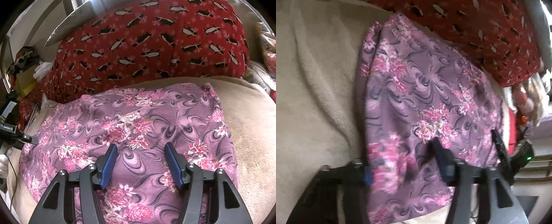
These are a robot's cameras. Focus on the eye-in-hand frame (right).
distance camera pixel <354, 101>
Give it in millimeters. Approximately 109 mm
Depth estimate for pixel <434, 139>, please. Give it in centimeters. Approximately 13.5 cm
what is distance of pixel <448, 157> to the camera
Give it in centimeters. Approximately 8.9 cm
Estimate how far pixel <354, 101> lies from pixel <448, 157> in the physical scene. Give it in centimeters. Approximately 10.6 cm
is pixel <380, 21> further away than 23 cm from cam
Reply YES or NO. NO
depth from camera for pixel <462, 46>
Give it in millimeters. Approximately 270 mm
